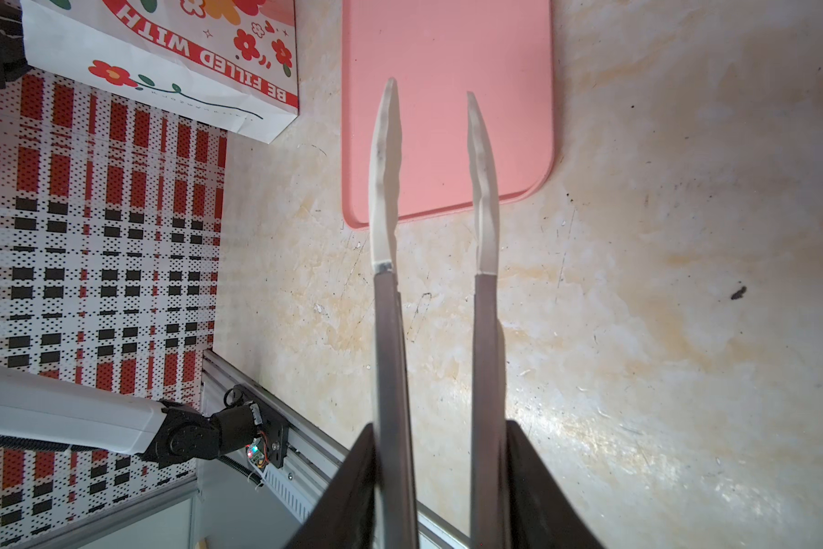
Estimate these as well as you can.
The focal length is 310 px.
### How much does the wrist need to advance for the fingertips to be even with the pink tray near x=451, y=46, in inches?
~12.1 inches.

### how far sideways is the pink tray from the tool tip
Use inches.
0.7 inches to the right.

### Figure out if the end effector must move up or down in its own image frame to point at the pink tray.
Up.

